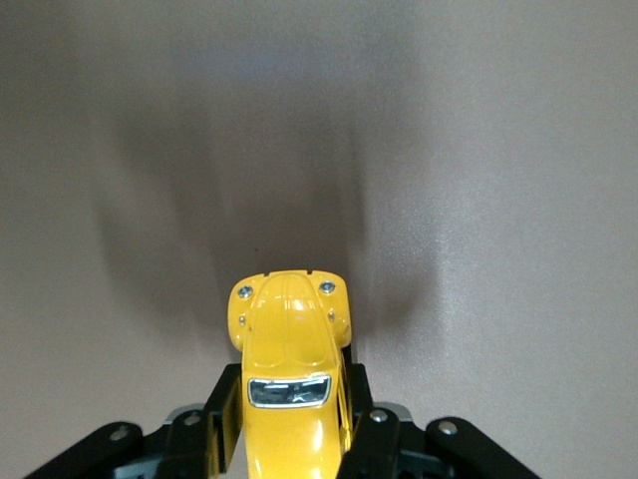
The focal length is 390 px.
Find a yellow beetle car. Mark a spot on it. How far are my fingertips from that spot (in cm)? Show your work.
Where the fingertips would meet: pixel (296, 381), depth ≈ 16.4 cm
Yellow beetle car: pixel (289, 316), depth ≈ 12.8 cm
Forward = object depth − fingertip depth = 12.8 − 16.4 = -3.6 cm
Right of the fingertips ≈ 0.0 cm
Down from the fingertips ≈ -3.5 cm
Total distance = √(forward² + right² + down²) = √((-3.6)² + 0.0² + (-3.5)²) = 5.0 cm
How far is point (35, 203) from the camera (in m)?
0.165
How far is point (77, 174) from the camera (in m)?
0.161
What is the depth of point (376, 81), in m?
0.146
